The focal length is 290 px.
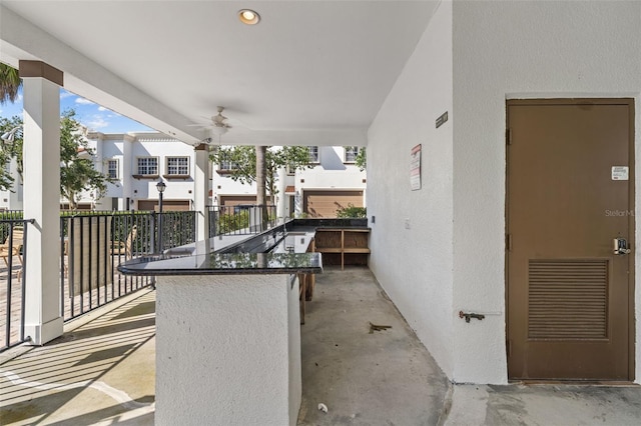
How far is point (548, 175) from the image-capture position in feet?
6.78

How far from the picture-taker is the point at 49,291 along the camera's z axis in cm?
266

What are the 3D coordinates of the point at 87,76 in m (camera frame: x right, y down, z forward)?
(-2.41, -1.41, 3.03)

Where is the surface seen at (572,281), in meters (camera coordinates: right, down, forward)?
(1.78, 0.48, 2.07)

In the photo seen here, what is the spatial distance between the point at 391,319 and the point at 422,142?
6.37ft

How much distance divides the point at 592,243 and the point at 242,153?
394 inches

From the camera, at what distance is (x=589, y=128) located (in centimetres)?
206

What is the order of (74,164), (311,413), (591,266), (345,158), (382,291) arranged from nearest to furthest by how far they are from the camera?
1. (311,413)
2. (591,266)
3. (382,291)
4. (74,164)
5. (345,158)

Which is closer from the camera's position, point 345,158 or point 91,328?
point 91,328

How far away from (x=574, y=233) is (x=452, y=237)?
2.85 ft

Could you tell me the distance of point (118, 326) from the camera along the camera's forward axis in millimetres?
3037

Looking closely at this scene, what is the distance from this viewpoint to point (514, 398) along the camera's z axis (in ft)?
6.12

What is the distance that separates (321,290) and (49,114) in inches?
144

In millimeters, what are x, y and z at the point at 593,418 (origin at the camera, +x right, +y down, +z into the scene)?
(1565, 1180, 1682)

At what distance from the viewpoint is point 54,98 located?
2.74 meters

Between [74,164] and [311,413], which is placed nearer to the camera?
[311,413]

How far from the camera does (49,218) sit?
2.67 m

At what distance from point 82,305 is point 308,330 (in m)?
2.53

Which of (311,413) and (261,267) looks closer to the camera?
(261,267)

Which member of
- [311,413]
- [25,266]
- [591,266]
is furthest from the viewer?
[25,266]

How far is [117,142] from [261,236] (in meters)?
14.4

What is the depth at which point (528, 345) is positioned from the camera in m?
2.07

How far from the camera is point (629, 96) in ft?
6.75
